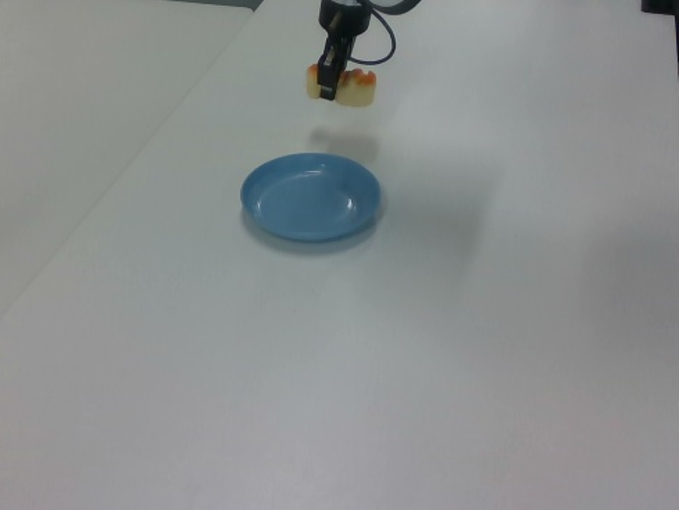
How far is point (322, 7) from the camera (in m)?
1.211
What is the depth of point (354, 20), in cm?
119.5
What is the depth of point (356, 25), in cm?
120.4
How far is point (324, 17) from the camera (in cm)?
121.5
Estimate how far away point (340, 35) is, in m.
1.214
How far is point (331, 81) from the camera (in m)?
1.263
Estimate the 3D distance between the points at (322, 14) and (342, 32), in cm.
3.9
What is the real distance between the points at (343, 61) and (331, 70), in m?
0.042
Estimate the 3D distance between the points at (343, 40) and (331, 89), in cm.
9.4
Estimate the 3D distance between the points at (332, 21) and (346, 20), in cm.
2.1
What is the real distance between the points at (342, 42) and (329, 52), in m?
0.022
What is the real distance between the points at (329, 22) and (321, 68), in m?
0.067
